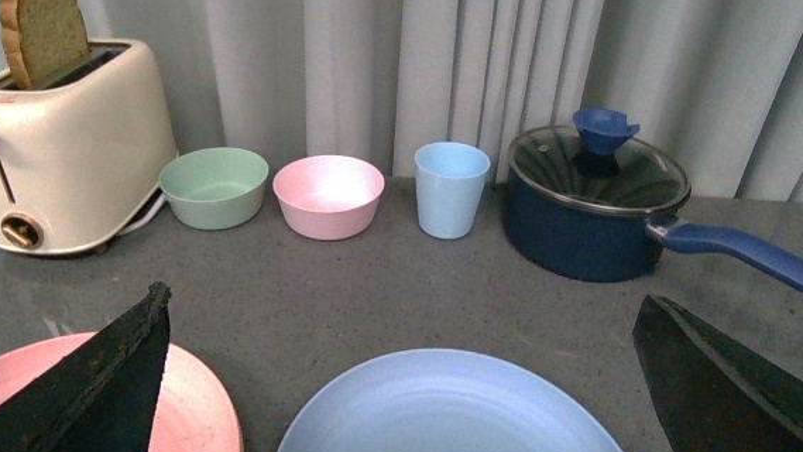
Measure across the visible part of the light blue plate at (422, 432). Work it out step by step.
Actual span ≈ 20.7 cm
Opposite edges: (287, 432), (607, 432)
Span in pixels = 607 − 287 = 320 px
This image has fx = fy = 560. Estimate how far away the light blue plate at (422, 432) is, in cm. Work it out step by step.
Depth = focal length × actual span ÷ span in pixels = 560 × 20.7 ÷ 320 = 36.2 cm
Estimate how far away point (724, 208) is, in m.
0.652
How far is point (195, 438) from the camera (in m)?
0.367
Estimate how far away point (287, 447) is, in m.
0.350
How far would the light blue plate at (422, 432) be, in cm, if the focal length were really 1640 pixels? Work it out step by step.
Depth = focal length × actual span ÷ span in pixels = 1640 × 20.7 ÷ 320 = 106.1 cm
